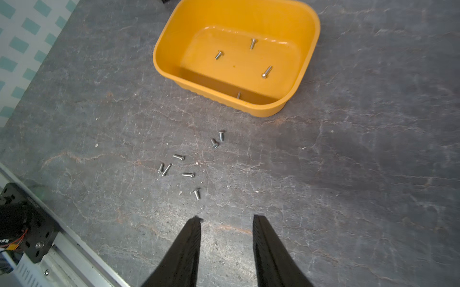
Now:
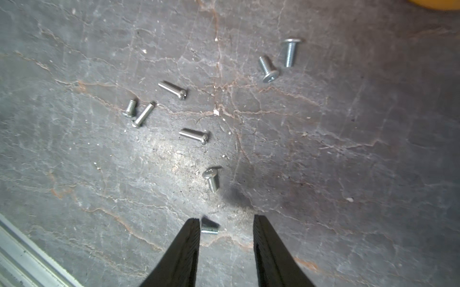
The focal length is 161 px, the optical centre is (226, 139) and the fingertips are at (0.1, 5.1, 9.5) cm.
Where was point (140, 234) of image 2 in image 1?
[163, 234]
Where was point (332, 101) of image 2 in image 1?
[240, 151]
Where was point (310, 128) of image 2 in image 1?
[234, 163]
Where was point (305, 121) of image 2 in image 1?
[232, 160]
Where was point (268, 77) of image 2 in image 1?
[214, 145]
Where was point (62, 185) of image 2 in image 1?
[123, 215]
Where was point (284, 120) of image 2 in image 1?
[224, 161]
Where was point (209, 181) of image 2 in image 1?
[196, 195]
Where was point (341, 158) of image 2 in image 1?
[249, 173]
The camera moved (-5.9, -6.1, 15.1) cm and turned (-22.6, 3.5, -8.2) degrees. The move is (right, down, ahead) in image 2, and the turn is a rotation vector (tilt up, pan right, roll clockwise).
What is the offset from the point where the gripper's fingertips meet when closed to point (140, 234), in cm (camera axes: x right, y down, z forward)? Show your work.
In image 1: (163, 234)
Lens distortion: small
Corrected for the turn = (163, 234) rotated by (22.6, -3.5, 8.2) degrees = (153, 154)
Shift in y = 154 - 234 = -80 px
Pixels from centre = 154 - 139 = 15 px
Depth = (focal length * move down - pixels from centre * move ahead) / shift = (161 * (-6.1) - 15 * 15.1) / (-80) = (-982.1 - 226.5) / (-80) = -1208.6 / (-80) = 15.1 cm
Right of the camera: about -8.1 cm
Down from the camera: about 8.3 cm
Offset = (right, down, depth) - fingertips = (-8.1, 8.3, 15.1) - (0.1, 5.1, 9.5) = (-8.2, 3.2, 5.6) cm
Between the fingers? no
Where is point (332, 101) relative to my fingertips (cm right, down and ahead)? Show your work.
In image 1: (240, 151)
Lens distortion: small
Corrected for the turn = (240, 151) rotated by (22.6, -3.5, 8.2) degrees = (233, 87)
Shift in x = 233 - 332 = -99 px
Pixels from centre = 233 - 226 = 7 px
Depth = (focal length * move right - pixels from centre * move ahead) / shift = (161 * (-5.9) - 7 * 15.1) / (-99) = (-949.9 - 105.7) / (-99) = -1055.6 / (-99) = 10.7 cm
Right of the camera: about 7.1 cm
Down from the camera: about -2.3 cm
Offset = (right, down, depth) - fingertips = (7.1, -2.3, 10.7) - (0.1, 5.1, 9.5) = (7.0, -7.4, 1.2) cm
Between the fingers? no
